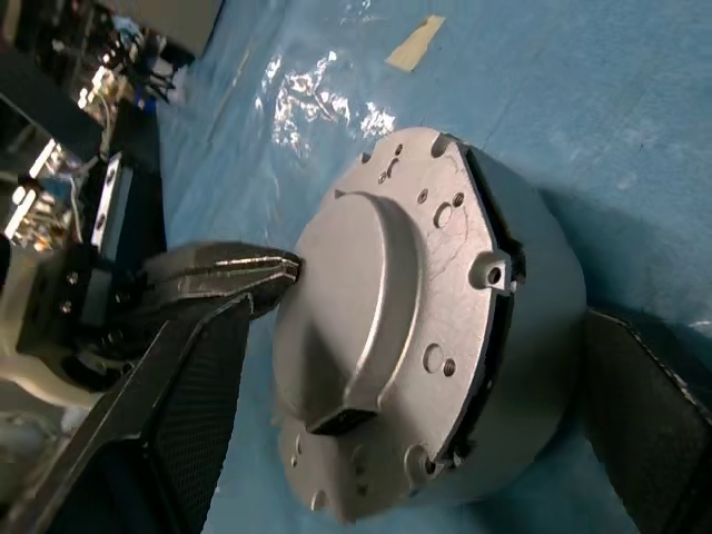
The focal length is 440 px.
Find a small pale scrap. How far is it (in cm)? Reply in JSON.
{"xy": [404, 58], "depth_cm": 18.7}
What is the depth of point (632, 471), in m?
0.069
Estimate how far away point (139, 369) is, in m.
0.067
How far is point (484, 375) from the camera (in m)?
0.074
